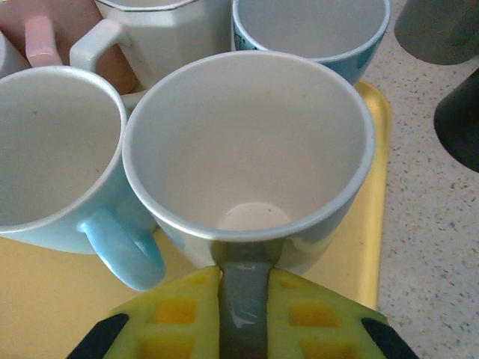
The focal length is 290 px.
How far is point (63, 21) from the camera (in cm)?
16.6
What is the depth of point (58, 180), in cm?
17.9
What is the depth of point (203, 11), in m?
0.153
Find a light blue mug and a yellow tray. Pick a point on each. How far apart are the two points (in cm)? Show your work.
Light blue mug: pixel (338, 34), depth ~ 18.0 cm
Yellow tray: pixel (57, 293), depth ~ 19.3 cm
Offset across the image ~ 24.9 cm
Depth offset = 19.3 - 18.0 = 1.3 cm
Total distance = sqrt(offset across the image**2 + depth offset**2) = sqrt(24.9**2 + 1.3**2) = 24.9 cm
